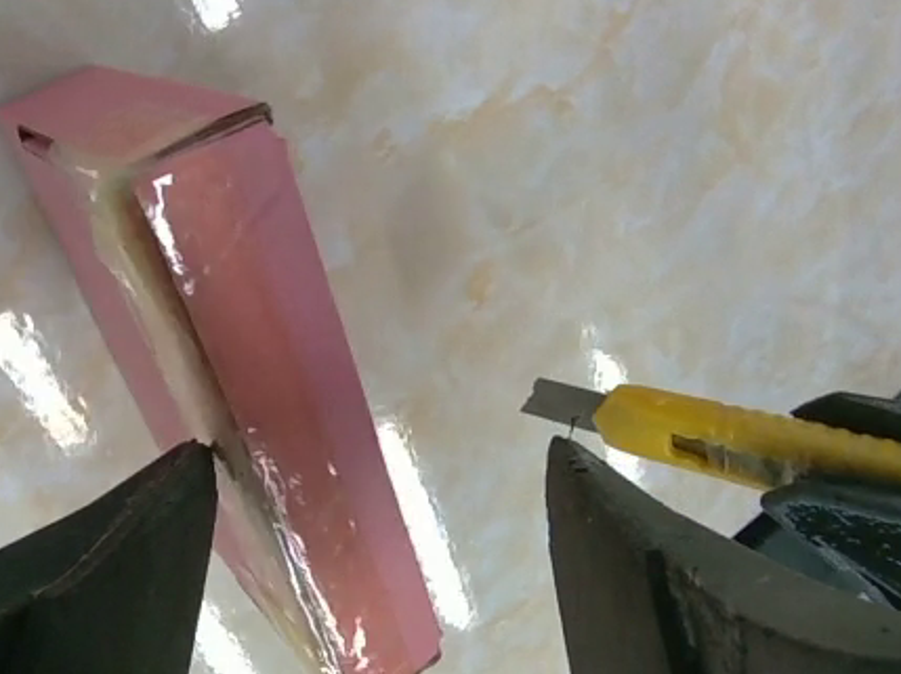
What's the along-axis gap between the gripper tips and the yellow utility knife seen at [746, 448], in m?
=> roughly 0.011 metres
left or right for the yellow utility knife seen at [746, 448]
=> right
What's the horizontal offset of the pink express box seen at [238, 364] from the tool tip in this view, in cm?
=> left: 2.1 centimetres
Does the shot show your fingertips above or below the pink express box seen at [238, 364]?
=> below
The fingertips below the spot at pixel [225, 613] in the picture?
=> no
